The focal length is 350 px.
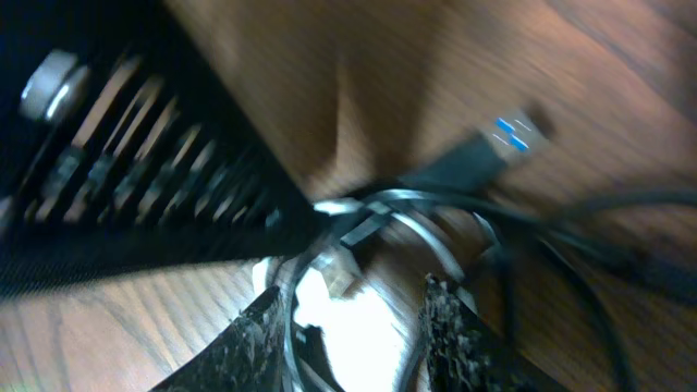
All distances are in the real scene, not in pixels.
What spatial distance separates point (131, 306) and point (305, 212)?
127mm

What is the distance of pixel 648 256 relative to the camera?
0.096 m

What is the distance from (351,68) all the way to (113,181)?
93 mm

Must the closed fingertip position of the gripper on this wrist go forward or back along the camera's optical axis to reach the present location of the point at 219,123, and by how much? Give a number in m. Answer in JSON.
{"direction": "back", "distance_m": 0.029}

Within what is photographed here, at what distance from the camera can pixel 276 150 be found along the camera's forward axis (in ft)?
0.468

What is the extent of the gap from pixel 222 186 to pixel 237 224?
1.1 cm

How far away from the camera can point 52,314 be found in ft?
0.616

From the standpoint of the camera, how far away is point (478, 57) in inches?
4.57

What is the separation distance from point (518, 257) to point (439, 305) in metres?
0.043

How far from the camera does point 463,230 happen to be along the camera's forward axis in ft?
0.376

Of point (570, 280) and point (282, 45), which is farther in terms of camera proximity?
point (282, 45)

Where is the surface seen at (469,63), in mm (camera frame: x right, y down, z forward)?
(41, -44, 117)

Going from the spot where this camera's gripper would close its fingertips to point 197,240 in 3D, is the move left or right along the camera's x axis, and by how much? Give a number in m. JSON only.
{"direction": "left", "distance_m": 0.032}

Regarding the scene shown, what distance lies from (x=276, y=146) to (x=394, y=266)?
0.066 meters

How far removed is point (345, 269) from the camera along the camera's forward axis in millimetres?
125

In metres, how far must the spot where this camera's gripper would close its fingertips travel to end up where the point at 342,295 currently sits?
0.033

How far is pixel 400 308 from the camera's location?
121 mm

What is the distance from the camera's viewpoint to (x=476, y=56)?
0.116 m

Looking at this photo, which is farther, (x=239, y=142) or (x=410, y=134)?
(x=410, y=134)

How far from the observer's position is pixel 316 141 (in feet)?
0.446

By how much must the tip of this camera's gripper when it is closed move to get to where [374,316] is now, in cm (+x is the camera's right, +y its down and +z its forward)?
(1.0, 0.8, 2.9)

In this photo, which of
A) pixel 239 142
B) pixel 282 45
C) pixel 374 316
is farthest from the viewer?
pixel 282 45

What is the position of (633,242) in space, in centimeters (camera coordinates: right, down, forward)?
(8.1, 1.3, 9.8)

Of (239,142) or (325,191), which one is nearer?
(239,142)

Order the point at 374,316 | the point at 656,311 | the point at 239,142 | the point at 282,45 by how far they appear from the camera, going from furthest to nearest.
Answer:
the point at 282,45
the point at 374,316
the point at 656,311
the point at 239,142

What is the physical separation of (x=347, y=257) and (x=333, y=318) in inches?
0.95

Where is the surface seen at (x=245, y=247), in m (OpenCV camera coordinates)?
(-0.024, 0.013, 0.085)
